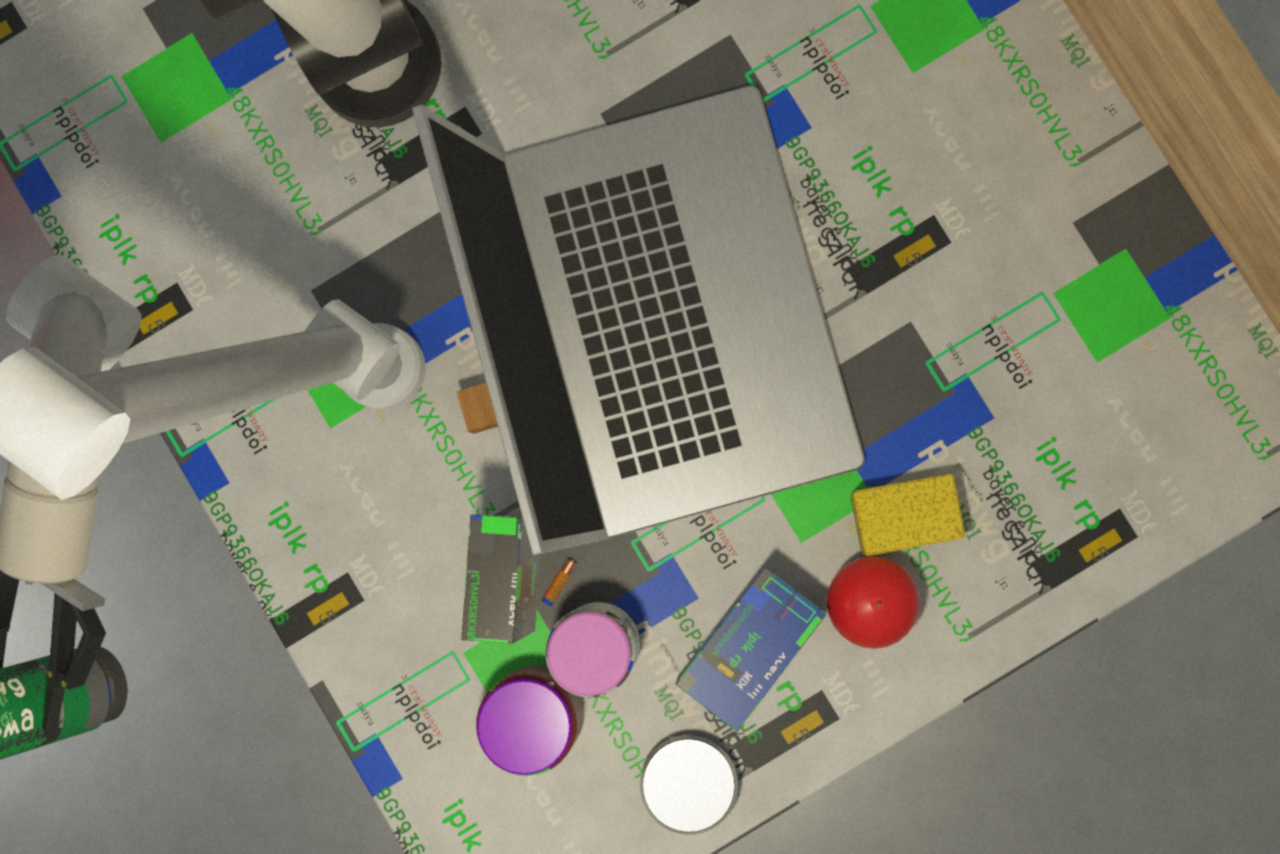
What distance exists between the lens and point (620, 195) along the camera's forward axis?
1477mm

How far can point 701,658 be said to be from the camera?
138.5cm

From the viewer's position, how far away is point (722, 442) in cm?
145.8

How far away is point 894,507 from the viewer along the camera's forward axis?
4.666 ft

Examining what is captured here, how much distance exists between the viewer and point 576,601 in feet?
4.813

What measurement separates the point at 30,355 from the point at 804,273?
0.761 meters

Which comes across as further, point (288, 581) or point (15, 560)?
point (288, 581)

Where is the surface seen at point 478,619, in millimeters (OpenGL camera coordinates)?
(-127, -152, -1299)

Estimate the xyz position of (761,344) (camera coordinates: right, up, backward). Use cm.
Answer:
(10.8, 7.3, -146.3)

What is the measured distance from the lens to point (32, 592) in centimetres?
233.3

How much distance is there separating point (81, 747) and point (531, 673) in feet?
3.899

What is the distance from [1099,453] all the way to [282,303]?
74.5 cm

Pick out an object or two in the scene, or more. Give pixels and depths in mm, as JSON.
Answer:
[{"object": "battery", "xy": [559, 582], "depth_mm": 1458}, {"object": "can", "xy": [688, 783], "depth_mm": 1418}]

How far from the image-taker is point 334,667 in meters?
1.472

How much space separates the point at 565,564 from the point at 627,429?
132 millimetres

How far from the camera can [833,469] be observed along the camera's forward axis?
145.4 cm

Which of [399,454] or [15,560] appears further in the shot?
[399,454]

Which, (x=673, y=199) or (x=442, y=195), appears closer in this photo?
(x=442, y=195)
